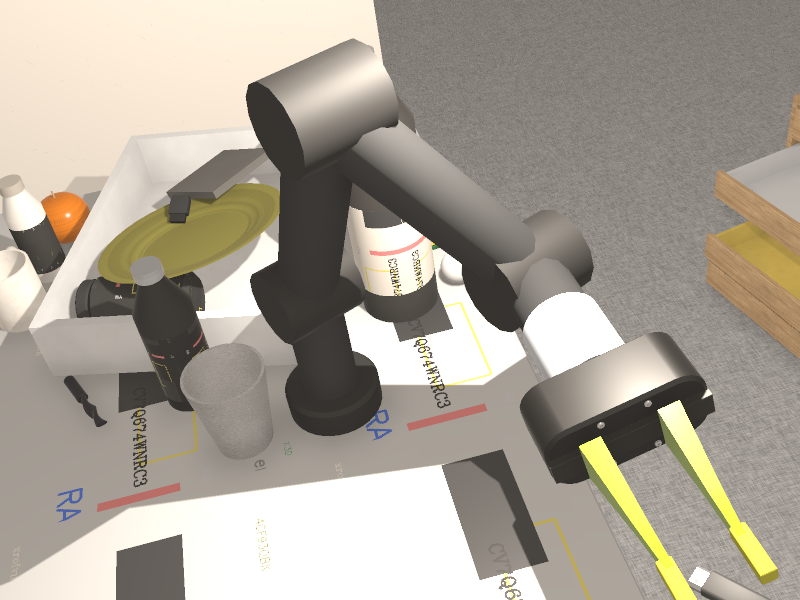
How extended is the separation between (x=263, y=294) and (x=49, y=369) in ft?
1.198

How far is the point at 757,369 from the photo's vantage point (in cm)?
202.0

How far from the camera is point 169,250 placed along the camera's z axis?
3.666ft

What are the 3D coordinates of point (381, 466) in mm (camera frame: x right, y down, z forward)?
(-18, 161, 906)

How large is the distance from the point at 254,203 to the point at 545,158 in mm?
1736

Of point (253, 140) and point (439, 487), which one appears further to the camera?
point (253, 140)

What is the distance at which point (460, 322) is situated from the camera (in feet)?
3.436

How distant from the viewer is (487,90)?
310.1cm

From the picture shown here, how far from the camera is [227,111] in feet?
5.399

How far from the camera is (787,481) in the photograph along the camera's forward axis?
179.5 centimetres

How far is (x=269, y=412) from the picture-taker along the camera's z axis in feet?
3.049

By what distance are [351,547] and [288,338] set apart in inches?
7.77

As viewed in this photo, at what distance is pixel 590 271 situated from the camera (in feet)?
2.523

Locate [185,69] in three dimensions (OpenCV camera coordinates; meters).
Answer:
(-0.363, -0.390, 1.582)

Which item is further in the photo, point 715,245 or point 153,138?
point 715,245

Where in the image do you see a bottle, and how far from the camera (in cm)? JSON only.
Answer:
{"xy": [31, 228], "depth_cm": 115.6}

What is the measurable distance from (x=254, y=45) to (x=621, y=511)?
47.38 inches

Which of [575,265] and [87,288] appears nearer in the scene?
[575,265]

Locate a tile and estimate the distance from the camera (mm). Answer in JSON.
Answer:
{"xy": [220, 173], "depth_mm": 1213}
